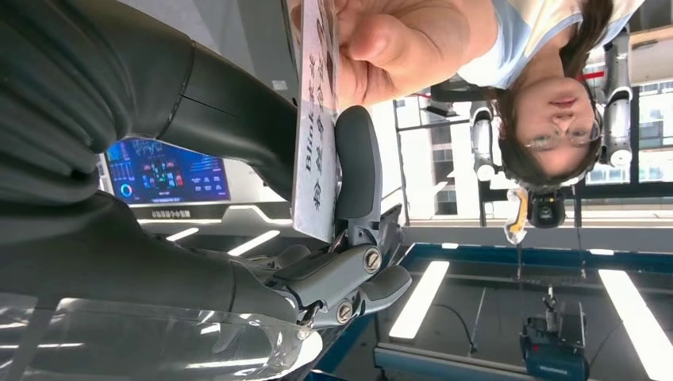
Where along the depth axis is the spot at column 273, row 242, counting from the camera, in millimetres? approx. 6196 millimetres
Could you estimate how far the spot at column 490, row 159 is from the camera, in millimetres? approx. 1695 millimetres
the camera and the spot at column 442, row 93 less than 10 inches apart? no
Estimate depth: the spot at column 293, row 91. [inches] approx. 44.3 inches
